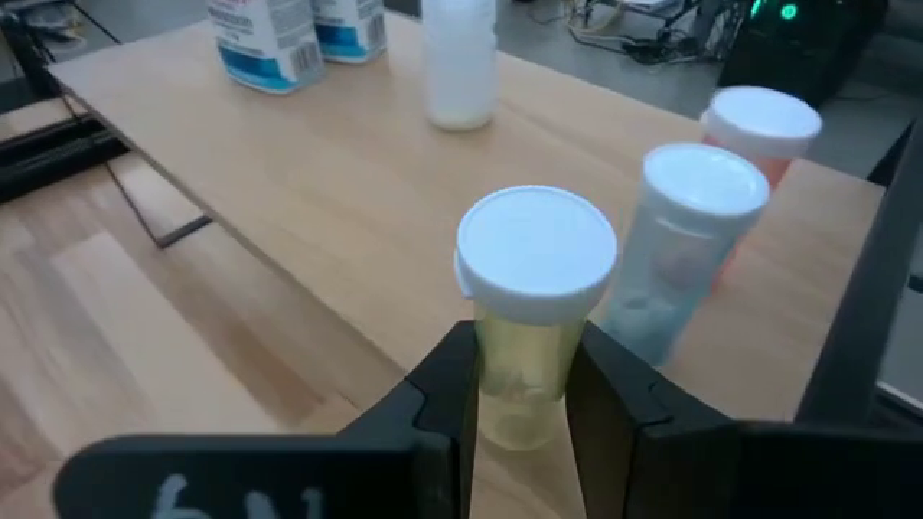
Operator: Say how far the bottle at pixel x=267, y=49 is from the white cap at pixel x=537, y=251.
[1] 228.7 centimeters
[2] 104.6 centimeters
[3] 21.9 centimeters
[4] 47.8 centimeters
Robot: [3]
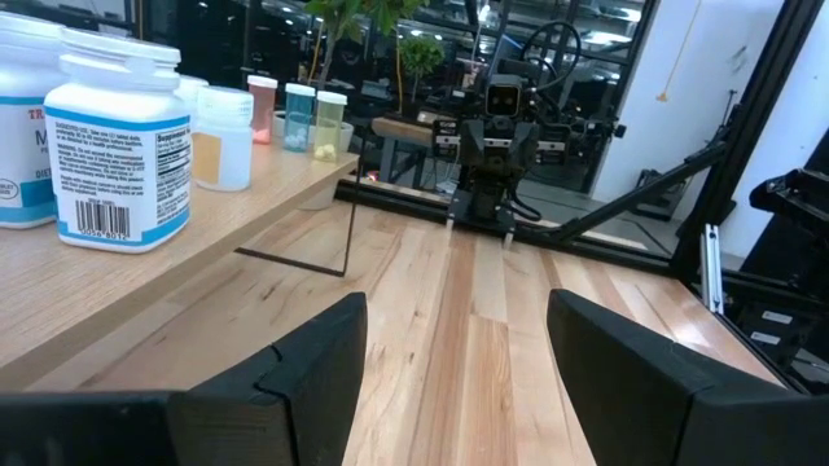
Operator: Say how far the white bottle at pixel x=117, y=114 is from the white cap at pixel x=261, y=82.
[1] 26.0 centimeters
[2] 16.9 centimeters
Robot: [1]
